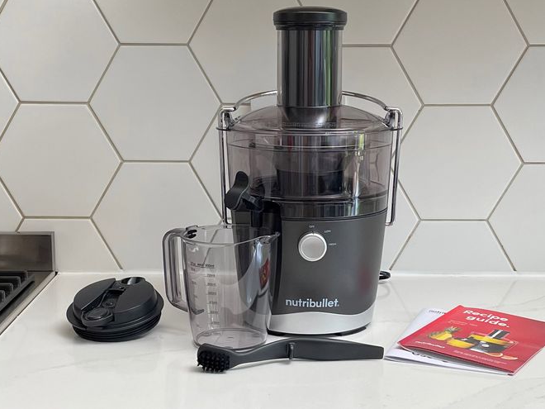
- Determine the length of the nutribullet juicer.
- 1.3 ft
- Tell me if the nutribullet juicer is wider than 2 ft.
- No
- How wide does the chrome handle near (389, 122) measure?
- 0.8 ft
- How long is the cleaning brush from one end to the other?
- 0.7 ft
